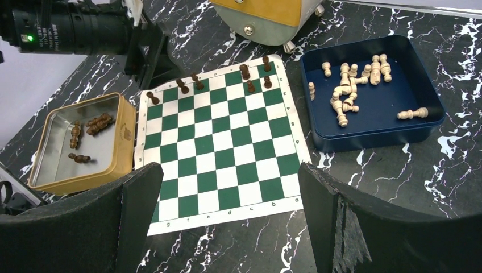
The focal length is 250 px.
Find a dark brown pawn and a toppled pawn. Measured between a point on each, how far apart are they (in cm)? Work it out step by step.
Dark brown pawn: pixel (154, 99), depth ≈ 54.9 cm
Toppled pawn: pixel (80, 158), depth ≈ 50.8 cm
Difference in the image plane ≈ 19.1 cm
Depth difference = 54.9 − 50.8 = 4.1 cm
Straight-line distance = √(difference in the image plane² + depth difference²) = √(19.1² + 4.1²) = 19.5 cm
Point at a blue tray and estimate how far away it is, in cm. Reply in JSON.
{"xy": [392, 99], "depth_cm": 43.1}
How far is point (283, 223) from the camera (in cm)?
38.3
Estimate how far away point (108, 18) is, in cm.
29.2
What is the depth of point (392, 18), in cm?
51.7
